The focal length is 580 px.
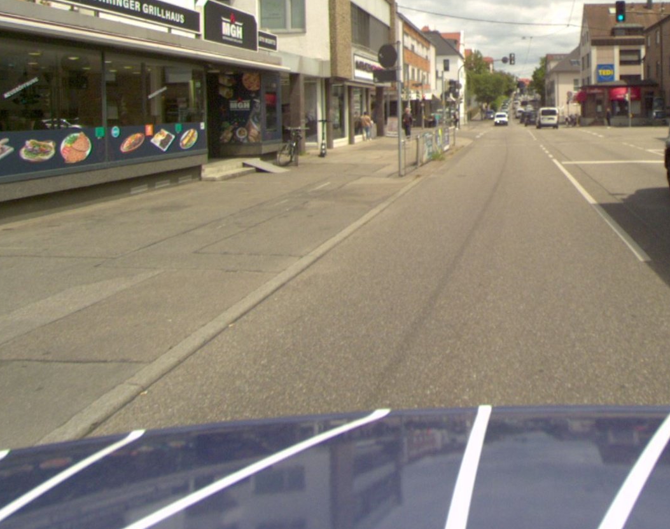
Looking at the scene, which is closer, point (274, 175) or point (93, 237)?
point (93, 237)

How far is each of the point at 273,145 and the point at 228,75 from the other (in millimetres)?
2322

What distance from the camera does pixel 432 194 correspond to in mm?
11758

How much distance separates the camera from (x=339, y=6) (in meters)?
21.8

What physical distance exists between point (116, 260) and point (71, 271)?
47 centimetres

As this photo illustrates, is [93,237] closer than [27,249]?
No

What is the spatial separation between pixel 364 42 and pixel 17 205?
2039 cm

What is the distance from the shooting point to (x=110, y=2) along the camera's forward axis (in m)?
10.6

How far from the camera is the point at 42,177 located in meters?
9.79

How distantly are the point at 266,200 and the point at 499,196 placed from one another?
4489 millimetres

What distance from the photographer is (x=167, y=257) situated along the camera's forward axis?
771cm

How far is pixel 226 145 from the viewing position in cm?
1682

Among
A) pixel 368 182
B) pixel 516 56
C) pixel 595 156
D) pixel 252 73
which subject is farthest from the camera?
pixel 516 56

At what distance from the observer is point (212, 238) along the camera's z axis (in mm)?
8607

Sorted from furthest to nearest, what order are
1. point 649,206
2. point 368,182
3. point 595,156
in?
point 595,156 > point 368,182 > point 649,206

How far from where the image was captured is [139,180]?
11788 mm

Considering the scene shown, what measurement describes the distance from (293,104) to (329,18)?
4.19 m

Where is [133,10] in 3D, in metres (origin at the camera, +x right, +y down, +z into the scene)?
(-3.63, -4.68, 11.14)

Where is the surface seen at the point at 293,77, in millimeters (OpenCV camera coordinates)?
(-1462, -6417, 20254)

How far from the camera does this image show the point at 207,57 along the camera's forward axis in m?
13.3

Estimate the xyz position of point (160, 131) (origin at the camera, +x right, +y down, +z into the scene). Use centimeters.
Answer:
(-328, -265, 1227)

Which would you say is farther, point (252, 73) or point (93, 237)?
point (252, 73)

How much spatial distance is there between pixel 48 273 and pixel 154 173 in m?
5.25
